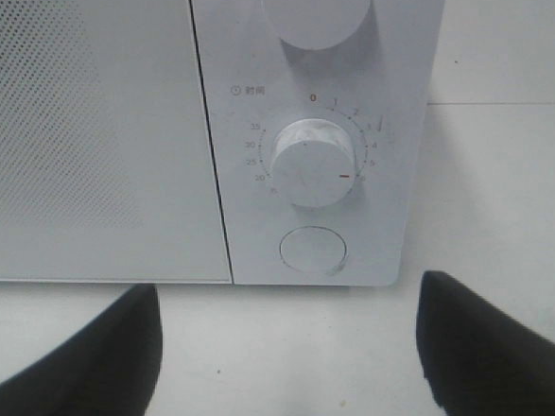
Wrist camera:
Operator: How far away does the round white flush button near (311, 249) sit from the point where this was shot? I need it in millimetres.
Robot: about 252 millimetres
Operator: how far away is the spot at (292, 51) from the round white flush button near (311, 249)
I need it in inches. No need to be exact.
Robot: about 4 inches
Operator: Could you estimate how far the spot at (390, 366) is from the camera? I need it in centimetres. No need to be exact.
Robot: about 25 centimetres
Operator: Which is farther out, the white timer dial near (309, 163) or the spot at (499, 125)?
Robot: the spot at (499, 125)
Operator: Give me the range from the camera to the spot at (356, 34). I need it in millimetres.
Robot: about 178 millimetres
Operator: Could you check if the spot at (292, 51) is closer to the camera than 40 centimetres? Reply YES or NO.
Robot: YES
